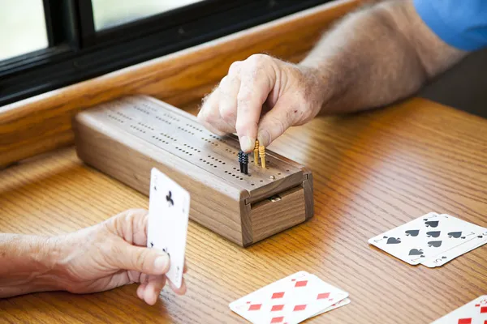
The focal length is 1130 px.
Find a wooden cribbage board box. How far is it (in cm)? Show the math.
Location: (196, 167)
Endpoints: (77, 115), (309, 217)
Span in pixels = √((309 − 77)² + (217 − 115)²) = 253 px
True span ≈ 22.4 cm
Depth = focal length × true span ÷ span in pixels = 1130 × 22.4 ÷ 253 = 100.0 cm
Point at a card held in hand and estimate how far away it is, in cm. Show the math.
Location: (168, 222)
Endpoints: (161, 172), (177, 287)
Span in pixels = √((177 − 161)² + (287 − 172)²) = 116 px
True span ≈ 8.7 cm
Depth = focal length × true span ÷ span in pixels = 1130 × 8.7 ÷ 116 = 84.8 cm
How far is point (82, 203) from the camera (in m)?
1.030
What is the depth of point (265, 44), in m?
1.296
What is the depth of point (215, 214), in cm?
95.7
